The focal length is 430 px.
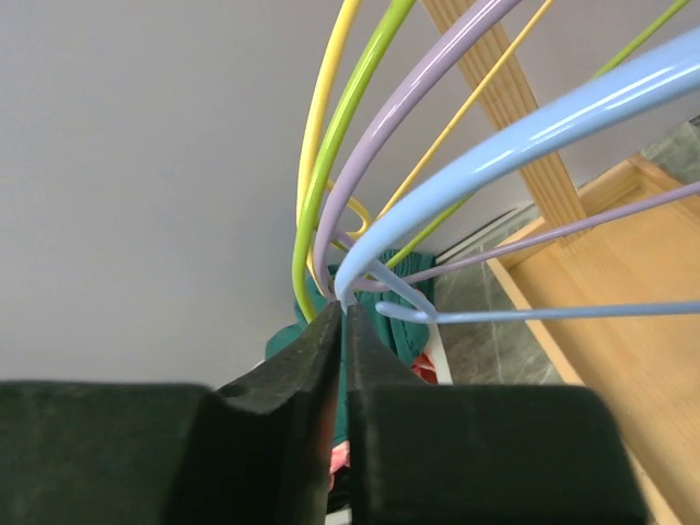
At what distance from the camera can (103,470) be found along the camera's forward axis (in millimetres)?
30

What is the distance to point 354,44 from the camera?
0.45 meters

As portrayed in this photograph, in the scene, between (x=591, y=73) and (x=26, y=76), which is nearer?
(x=26, y=76)

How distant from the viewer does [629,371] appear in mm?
472

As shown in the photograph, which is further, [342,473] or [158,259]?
[158,259]

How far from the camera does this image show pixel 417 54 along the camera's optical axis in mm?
470

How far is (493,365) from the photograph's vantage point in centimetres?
57.8

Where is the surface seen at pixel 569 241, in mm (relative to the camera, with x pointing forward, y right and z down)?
(590, 290, -26)

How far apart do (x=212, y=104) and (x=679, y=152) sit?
0.60 metres

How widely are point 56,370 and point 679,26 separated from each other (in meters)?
1.03

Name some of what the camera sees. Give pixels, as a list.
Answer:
- hanger (525,142)

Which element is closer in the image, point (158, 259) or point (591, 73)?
point (591, 73)

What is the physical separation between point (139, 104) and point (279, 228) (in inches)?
9.13

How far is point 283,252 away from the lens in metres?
0.65

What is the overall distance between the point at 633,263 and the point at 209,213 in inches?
21.50

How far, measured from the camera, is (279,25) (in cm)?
42.9

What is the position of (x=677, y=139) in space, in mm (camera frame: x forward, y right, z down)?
(583, 437, -166)

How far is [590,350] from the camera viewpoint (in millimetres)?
508
